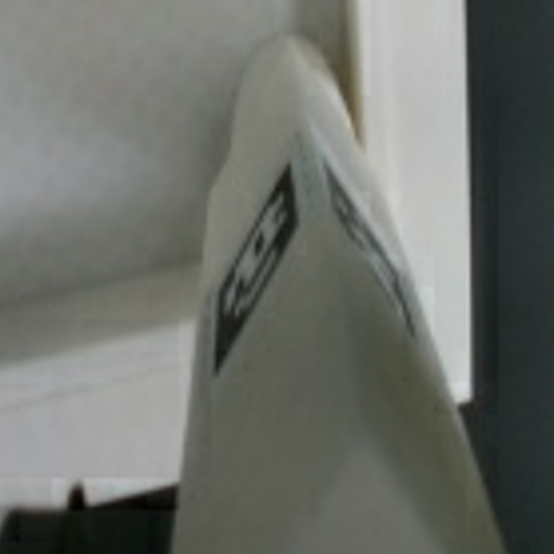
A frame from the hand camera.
**Question:** What distance is pixel (73, 261) from the camera at?
a. 194 mm b. 133 mm c. 281 mm d. 408 mm
**Answer:** a.

**Question:** Is pixel (480, 384) further away from the camera than pixel (273, 516)?
a. No b. Yes
**Answer:** b.

**Question:** Tell me which of pixel (265, 476) and pixel (109, 336) is more distant from the lens.
a. pixel (109, 336) b. pixel (265, 476)
**Answer:** a.

**Question:** Is pixel (296, 141) at a shallower depth than pixel (304, 416)?
a. Yes b. No
**Answer:** b.

**Question:** How far is pixel (73, 261) from pixel (109, 336)?
a. 29 mm b. 15 mm c. 4 mm d. 8 mm
**Answer:** a.

